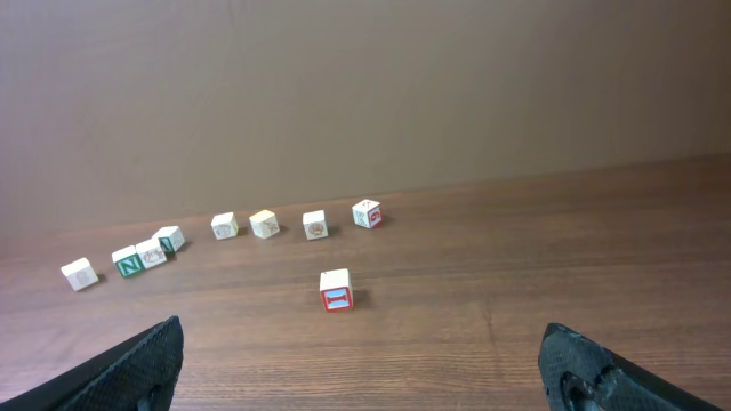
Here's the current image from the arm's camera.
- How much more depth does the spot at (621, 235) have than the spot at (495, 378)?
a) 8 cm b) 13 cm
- b
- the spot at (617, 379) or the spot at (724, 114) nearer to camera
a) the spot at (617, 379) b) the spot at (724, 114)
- a
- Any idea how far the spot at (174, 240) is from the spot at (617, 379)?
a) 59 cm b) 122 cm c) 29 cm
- a
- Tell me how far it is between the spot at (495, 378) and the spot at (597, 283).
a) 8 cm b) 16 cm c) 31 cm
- b
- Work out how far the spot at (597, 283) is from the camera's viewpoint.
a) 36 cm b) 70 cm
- a
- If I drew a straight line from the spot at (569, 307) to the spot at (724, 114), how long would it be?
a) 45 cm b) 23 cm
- a
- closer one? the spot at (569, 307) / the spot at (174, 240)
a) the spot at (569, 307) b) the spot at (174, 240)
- a
